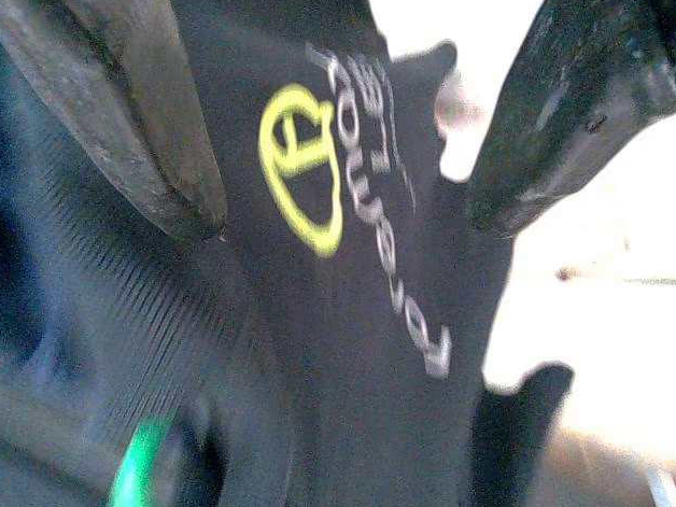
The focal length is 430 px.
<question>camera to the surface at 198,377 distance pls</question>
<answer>9.3 centimetres</answer>
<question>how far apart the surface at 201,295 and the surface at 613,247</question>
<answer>86.0 centimetres</answer>
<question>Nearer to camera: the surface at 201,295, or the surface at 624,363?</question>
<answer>the surface at 201,295</answer>
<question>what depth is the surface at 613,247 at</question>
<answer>77.2 centimetres</answer>
